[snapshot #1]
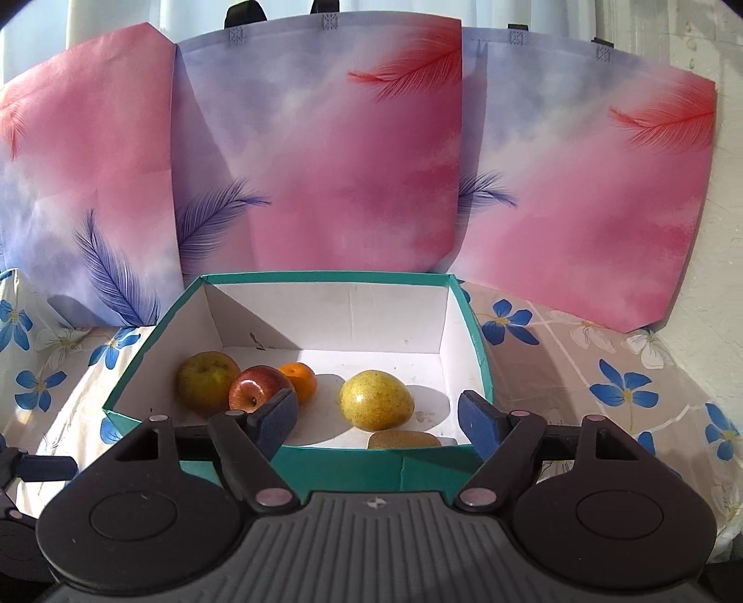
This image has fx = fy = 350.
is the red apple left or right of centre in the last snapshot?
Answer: left
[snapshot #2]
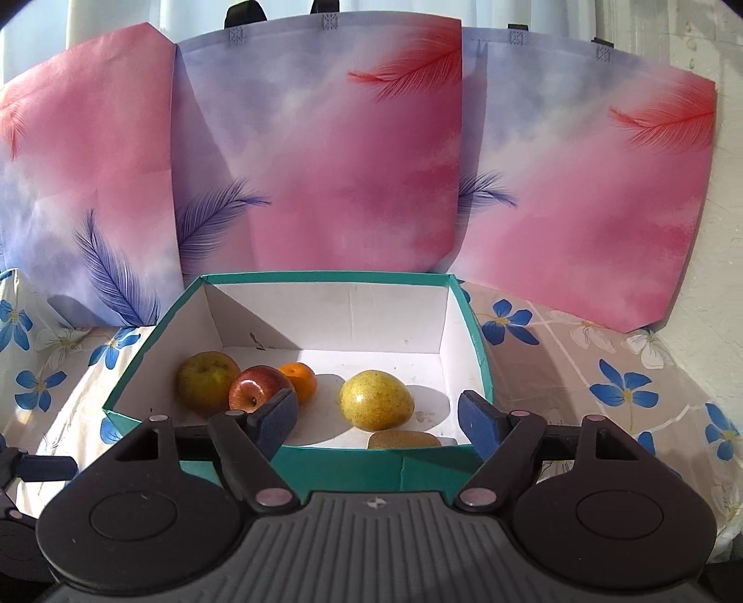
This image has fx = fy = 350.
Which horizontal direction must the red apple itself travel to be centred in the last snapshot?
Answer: right
